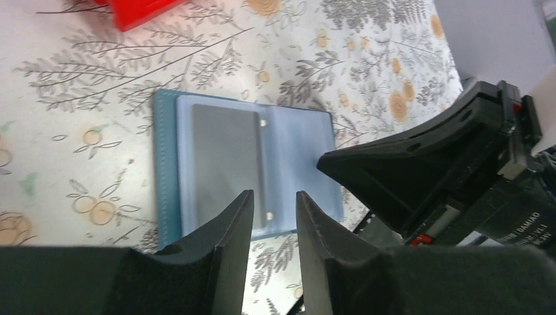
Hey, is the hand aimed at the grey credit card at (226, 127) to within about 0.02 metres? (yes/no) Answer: No
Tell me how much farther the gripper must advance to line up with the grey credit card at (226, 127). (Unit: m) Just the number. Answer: 0.062
